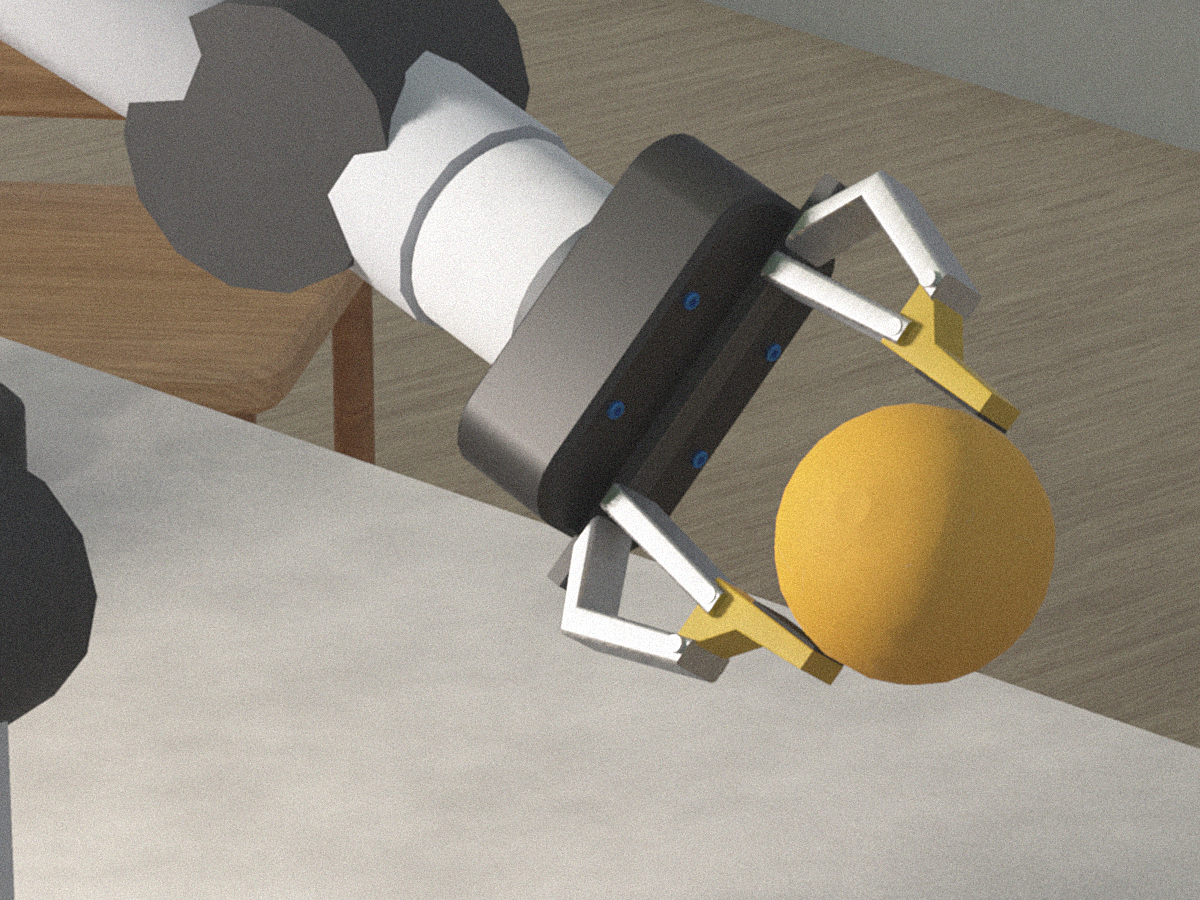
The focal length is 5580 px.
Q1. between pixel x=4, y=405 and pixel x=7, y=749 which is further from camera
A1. pixel x=4, y=405

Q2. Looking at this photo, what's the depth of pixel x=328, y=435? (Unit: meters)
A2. approximately 4.76 m

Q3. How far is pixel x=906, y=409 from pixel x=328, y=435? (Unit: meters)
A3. approximately 3.39 m

